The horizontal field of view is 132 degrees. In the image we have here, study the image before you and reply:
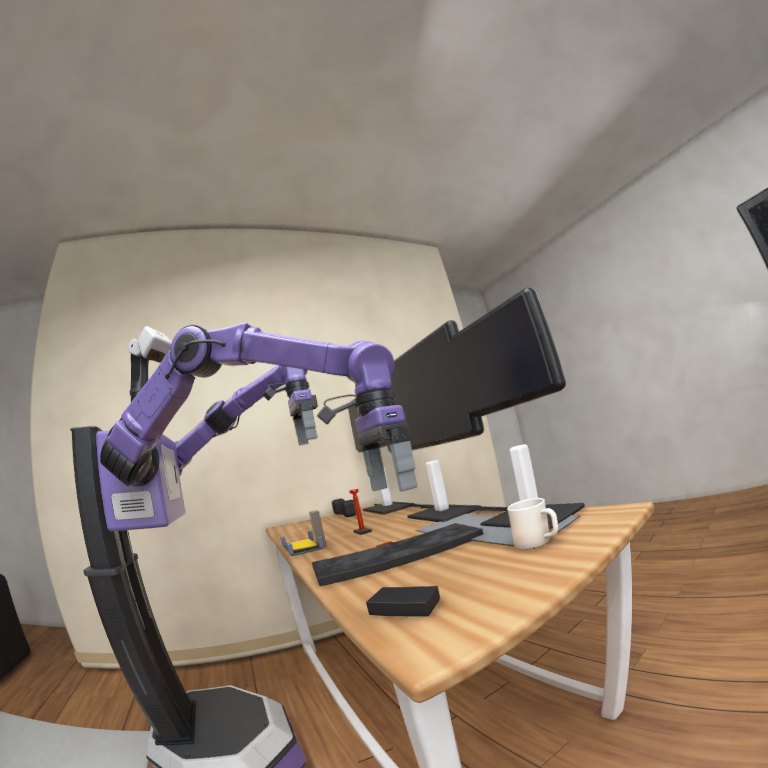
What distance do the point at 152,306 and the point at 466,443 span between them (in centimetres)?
226.3

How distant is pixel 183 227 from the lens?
1818mm

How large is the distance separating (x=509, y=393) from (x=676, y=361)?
2.300 metres

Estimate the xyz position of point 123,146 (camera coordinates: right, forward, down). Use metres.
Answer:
(-1.355, 1.042, -1.235)

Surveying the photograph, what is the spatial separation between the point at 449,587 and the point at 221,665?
1.656 m

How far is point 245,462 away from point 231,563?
22.09 inches

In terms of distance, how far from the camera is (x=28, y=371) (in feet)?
5.194

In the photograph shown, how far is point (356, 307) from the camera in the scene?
223.2 cm

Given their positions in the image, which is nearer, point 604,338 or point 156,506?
point 156,506

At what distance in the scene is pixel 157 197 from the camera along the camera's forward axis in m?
1.483

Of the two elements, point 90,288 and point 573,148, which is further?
point 573,148

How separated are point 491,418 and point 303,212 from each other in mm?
2677

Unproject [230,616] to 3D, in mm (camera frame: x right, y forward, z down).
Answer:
(-818, 1350, 1239)

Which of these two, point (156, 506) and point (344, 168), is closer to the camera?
point (156, 506)

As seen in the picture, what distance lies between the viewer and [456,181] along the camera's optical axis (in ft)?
6.582

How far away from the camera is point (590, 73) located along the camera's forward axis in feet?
3.410

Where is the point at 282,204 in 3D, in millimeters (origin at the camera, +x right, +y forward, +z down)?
(-671, 1923, -1187)

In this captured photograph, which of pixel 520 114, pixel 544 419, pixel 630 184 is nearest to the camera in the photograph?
pixel 520 114

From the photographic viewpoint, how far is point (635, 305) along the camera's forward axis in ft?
7.343

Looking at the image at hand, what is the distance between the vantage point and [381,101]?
129.7cm

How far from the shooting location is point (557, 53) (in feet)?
3.130

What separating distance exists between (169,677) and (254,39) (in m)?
2.344

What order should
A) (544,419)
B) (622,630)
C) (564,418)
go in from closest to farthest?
(622,630) → (564,418) → (544,419)
